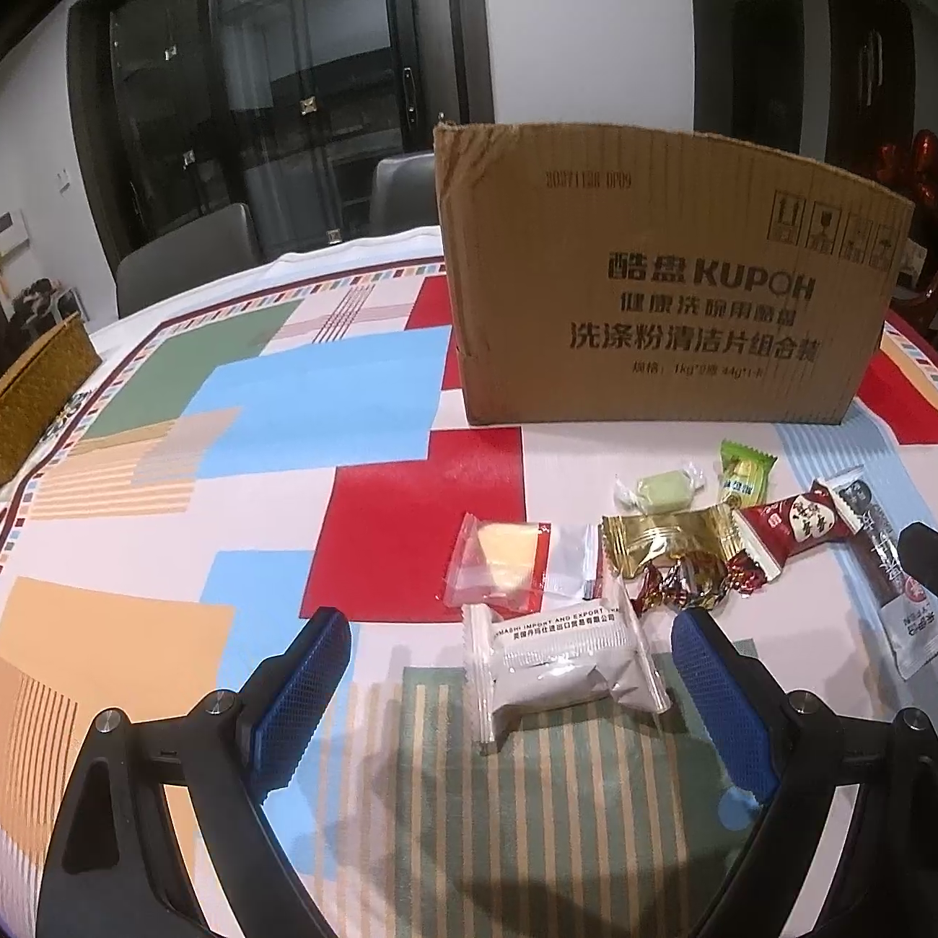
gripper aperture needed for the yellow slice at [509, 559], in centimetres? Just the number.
2.0
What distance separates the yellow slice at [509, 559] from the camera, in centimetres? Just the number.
16.7
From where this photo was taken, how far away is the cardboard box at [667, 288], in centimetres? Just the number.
16.5
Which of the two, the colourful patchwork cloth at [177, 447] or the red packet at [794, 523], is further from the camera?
colourful patchwork cloth
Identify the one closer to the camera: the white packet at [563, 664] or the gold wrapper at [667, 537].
white packet
